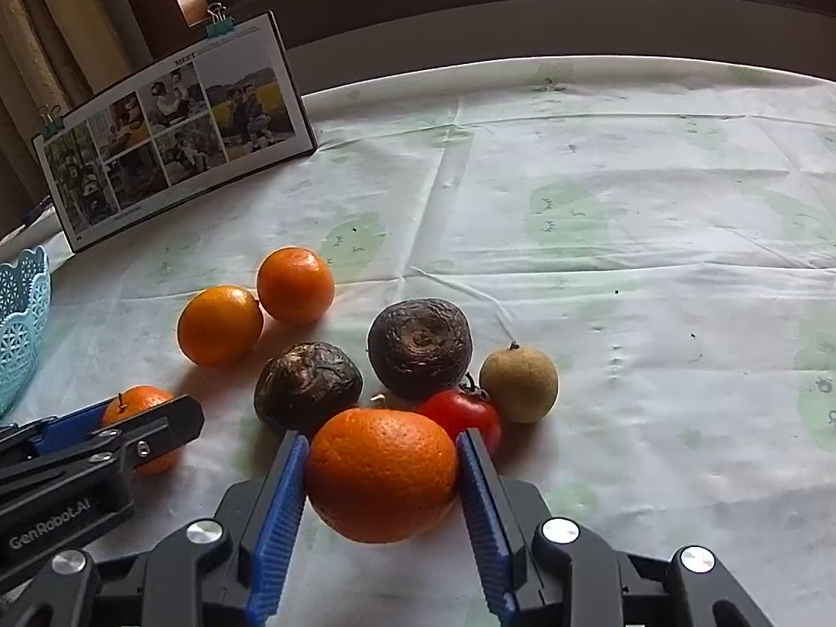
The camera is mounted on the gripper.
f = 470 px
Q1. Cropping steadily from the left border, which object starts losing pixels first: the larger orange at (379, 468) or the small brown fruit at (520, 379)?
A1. The larger orange

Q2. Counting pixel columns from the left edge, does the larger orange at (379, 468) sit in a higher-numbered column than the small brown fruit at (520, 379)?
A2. No

